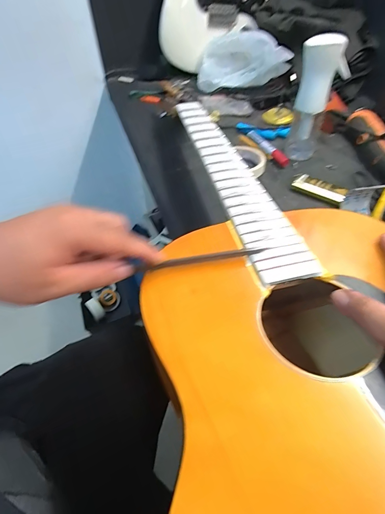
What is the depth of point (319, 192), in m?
0.49
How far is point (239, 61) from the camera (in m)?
0.73
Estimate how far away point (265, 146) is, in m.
0.59
